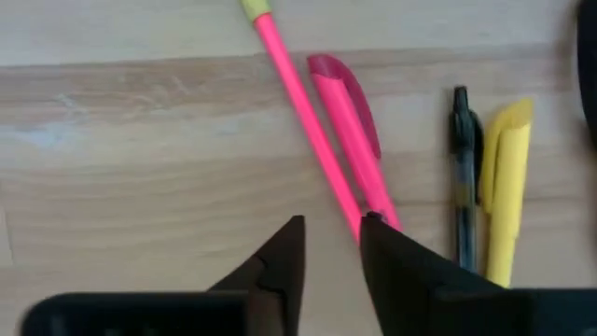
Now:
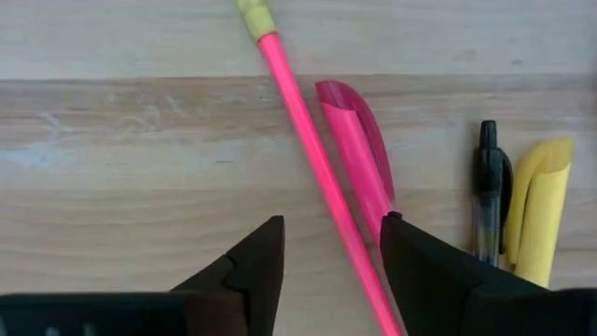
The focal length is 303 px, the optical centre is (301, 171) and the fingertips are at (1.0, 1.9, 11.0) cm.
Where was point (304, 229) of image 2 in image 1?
[303, 191]
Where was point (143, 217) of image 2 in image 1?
[156, 189]
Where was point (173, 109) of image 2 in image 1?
[178, 88]
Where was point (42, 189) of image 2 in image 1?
[58, 167]
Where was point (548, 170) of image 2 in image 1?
[512, 127]
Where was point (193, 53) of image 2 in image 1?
[195, 36]
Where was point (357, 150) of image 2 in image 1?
[347, 119]
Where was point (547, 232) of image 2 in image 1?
[515, 184]
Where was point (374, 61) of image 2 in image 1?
[358, 36]
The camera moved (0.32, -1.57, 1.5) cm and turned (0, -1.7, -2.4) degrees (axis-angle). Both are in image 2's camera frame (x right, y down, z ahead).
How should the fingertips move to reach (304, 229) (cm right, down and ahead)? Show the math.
In image 1: (303, 191)
Lens distortion: small
Corrected for the turn = (303, 191) rotated by (0, 1.7, 2.4) degrees = (311, 191)
Disparity in y = 191 - 229 = -38 px
Pixels from centre = 191 - 171 = 20 px
Depth = (focal length * move down - pixels from centre * move ahead) / disparity = (303 * (-1.57) - 20 * 1.5) / (-38) = (-475.71 - 30) / (-38) = -505.71 / (-38) = 13.3 cm
Right of the camera = (x - centre x) * depth / focal length = (304 - 301) * 13.3 / 303 = 0.1 cm
Down from the camera = (y - centre y) * depth / focal length = (229 - 171) * 13.3 / 303 = 2.5 cm
Offset = (right, down, depth) - fingertips = (0.1, 2.5, 13.3) - (1.0, 1.9, 11.0) = (-0.9, 0.6, 2.3) cm
Is that point where the fingertips would close? no
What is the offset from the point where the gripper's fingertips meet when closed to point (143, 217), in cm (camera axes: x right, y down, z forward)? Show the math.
In image 1: (156, 189)
Lens distortion: small
Corrected for the turn = (156, 189) rotated by (0, 1.7, 2.4) degrees = (166, 183)
Disparity in y = 183 - 217 = -34 px
Pixels from centre = 183 - 171 = 12 px
Depth = (focal length * move down - pixels from centre * move ahead) / disparity = (303 * (-1.57) - 12 * 1.5) / (-34) = (-475.71 - 18) / (-34) = -493.71 / (-34) = 14.5 cm
Right of the camera = (x - centre x) * depth / focal length = (143 - 301) * 14.5 / 303 = -7.6 cm
Down from the camera = (y - centre y) * depth / focal length = (217 - 171) * 14.5 / 303 = 2.2 cm
Offset = (right, down, depth) - fingertips = (-7.6, 2.2, 14.5) - (1.0, 1.9, 11.0) = (-8.6, 0.3, 3.5) cm
Is that point where the fingertips would close? no
